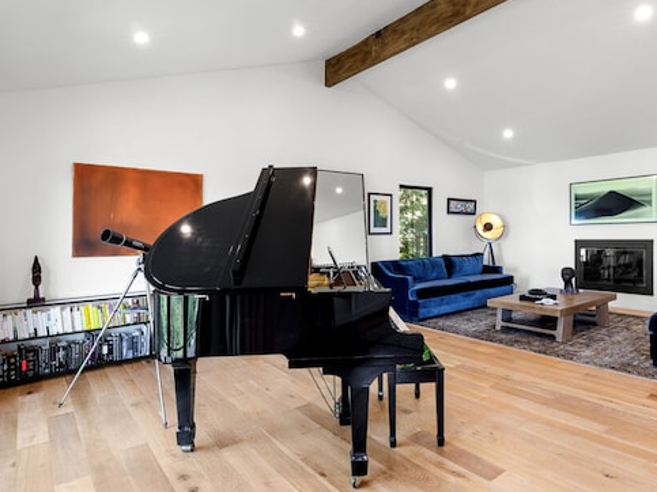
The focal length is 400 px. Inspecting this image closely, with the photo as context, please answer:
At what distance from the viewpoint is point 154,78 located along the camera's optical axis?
4.55m

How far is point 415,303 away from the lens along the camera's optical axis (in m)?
5.57

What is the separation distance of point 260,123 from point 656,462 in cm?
506

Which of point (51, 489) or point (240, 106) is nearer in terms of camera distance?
point (51, 489)

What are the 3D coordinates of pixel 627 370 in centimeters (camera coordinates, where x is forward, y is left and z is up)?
(343, -272, -113)

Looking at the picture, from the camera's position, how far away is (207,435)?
2.65 m

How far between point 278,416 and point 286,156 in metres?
3.62

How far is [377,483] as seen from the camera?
2.05 meters

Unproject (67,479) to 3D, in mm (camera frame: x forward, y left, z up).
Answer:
(2245, 1357, -1222)

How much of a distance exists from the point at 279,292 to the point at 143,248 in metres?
1.23

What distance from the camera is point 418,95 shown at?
623cm

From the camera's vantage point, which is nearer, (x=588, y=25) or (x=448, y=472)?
(x=448, y=472)

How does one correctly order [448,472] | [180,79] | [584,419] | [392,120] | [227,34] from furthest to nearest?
[392,120] → [180,79] → [227,34] → [584,419] → [448,472]

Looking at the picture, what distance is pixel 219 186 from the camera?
502cm

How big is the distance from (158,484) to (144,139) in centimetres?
352

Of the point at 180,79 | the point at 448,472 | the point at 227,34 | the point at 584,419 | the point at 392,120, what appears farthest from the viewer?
the point at 392,120

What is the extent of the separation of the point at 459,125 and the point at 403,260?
8.42 ft

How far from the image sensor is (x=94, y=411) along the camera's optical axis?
309 centimetres

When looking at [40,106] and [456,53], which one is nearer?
[40,106]

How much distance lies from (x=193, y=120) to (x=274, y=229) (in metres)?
3.14

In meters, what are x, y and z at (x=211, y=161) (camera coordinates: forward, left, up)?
(4.95, 1.39, 1.03)

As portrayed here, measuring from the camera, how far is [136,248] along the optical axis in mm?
2743

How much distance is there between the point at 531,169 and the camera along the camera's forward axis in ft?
24.0
